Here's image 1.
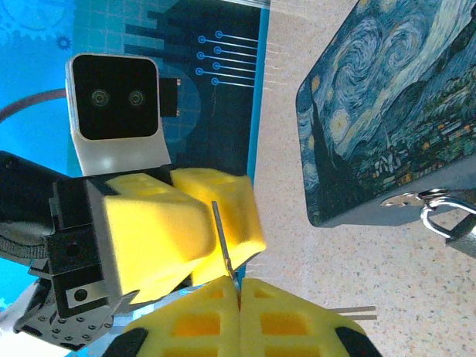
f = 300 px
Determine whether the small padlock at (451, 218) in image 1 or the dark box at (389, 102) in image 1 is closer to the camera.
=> the dark box
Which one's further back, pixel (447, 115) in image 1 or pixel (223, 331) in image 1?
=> pixel (447, 115) in image 1
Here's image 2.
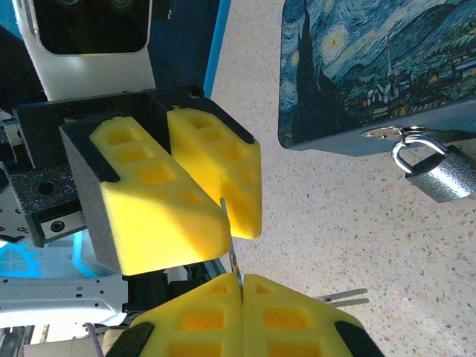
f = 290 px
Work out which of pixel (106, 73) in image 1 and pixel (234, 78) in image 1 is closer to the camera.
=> pixel (106, 73) in image 1
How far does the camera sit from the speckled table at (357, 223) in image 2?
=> 9.7 inches
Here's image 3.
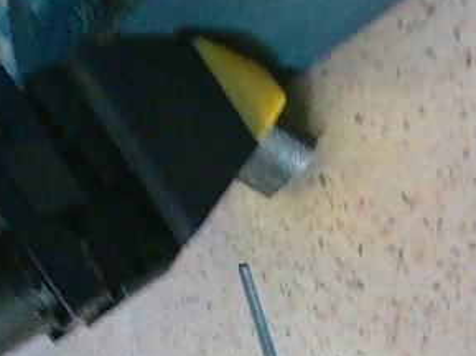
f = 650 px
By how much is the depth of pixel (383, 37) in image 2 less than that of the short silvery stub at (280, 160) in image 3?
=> 2.8 inches
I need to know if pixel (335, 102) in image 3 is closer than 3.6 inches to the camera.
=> no
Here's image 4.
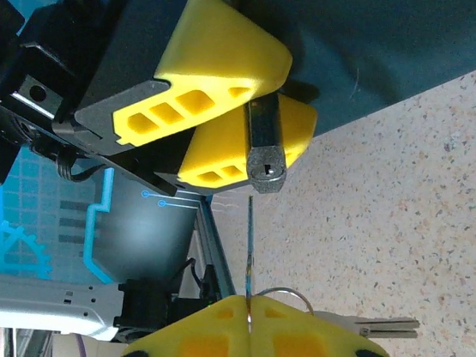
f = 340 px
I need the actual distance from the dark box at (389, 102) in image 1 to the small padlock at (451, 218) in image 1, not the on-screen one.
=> 3.9 inches
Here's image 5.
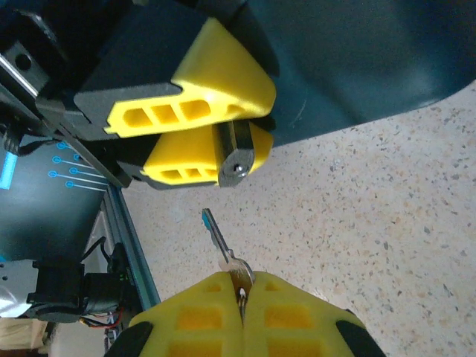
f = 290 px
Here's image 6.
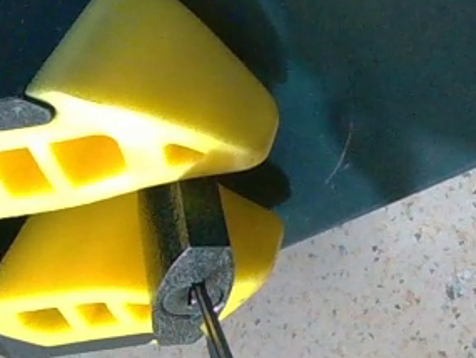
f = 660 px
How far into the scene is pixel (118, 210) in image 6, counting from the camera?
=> 5.3 inches
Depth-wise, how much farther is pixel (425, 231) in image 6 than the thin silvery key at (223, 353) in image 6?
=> 5.5 inches
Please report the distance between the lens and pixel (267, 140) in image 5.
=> 5.4 inches
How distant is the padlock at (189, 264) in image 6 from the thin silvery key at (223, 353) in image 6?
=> 0.6 inches
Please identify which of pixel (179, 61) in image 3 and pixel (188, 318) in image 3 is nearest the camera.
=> pixel (179, 61) in image 3
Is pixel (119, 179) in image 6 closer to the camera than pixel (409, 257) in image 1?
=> yes
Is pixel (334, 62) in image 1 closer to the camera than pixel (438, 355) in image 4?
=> no
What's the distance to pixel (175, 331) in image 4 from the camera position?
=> 2.7 inches
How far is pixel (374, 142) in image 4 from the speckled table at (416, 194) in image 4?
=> 2.1 inches
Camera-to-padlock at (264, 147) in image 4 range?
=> 4.0 inches
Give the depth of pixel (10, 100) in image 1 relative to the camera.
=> 24.9 inches
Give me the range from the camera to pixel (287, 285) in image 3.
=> 9.5 inches
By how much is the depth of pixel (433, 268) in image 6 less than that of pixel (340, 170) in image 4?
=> 1.4 inches
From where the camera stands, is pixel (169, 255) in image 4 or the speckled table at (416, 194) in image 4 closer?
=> the speckled table at (416, 194) in image 4
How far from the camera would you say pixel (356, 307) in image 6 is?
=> 9.8 inches
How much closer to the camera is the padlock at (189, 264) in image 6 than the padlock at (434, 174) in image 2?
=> 2.4 inches
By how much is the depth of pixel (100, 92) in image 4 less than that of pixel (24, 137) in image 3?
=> 1.9 inches
